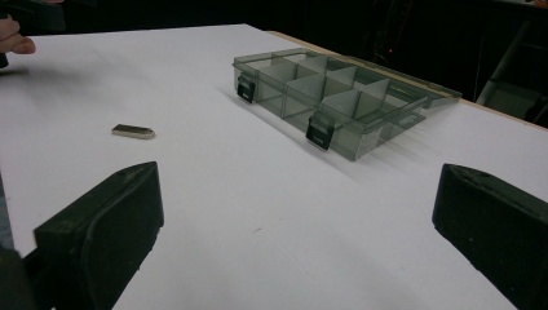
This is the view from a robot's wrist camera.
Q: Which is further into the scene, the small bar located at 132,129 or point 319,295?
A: The small bar located at 132,129.
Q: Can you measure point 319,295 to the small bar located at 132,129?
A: Around 8.5 inches.
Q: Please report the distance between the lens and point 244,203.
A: Around 8.1 inches.
